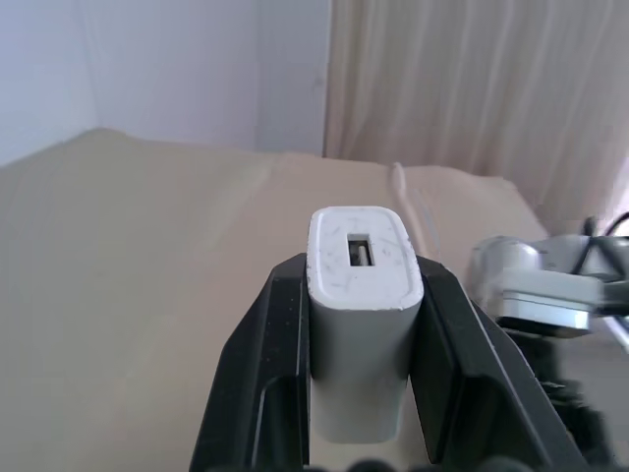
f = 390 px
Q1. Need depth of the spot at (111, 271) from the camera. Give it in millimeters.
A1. 399 millimeters

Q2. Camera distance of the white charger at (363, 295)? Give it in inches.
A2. 2.8 inches

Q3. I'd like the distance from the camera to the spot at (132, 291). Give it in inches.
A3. 14.7 inches

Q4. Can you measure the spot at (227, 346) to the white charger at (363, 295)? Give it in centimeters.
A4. 2.5 centimeters

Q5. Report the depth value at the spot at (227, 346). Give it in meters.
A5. 0.066 meters

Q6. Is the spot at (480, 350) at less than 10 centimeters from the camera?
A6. yes

